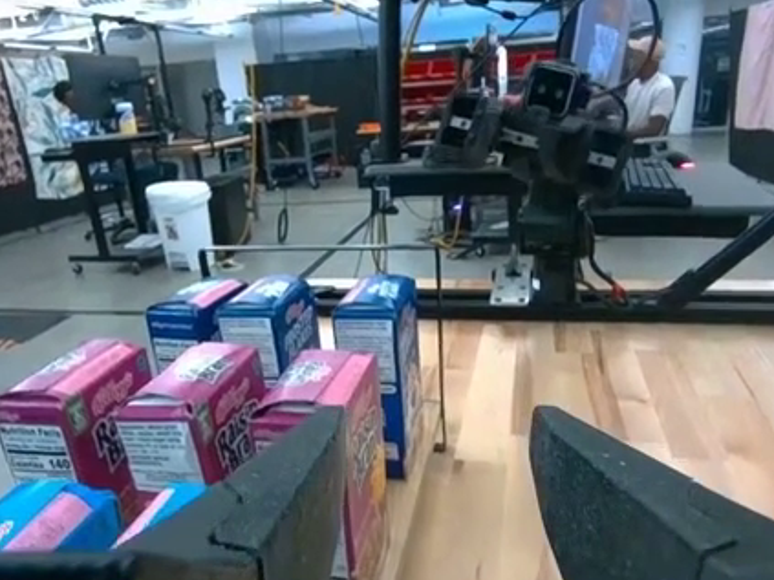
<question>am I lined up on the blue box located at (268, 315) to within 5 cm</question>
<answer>no</answer>
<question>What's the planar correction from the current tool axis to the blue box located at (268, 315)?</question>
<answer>left 8.6 cm, down 6.6 cm</answer>
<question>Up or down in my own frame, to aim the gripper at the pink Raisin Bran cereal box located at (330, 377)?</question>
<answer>down</answer>
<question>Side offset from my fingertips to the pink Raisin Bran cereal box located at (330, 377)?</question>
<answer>left 3.6 cm</answer>
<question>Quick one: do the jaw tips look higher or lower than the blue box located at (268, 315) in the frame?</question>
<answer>lower</answer>
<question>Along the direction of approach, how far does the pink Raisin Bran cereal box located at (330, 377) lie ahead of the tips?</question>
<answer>around 15.2 cm</answer>
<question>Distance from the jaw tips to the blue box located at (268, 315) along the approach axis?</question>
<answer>around 26.1 cm</answer>
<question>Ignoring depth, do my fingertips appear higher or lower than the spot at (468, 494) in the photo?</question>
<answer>higher</answer>
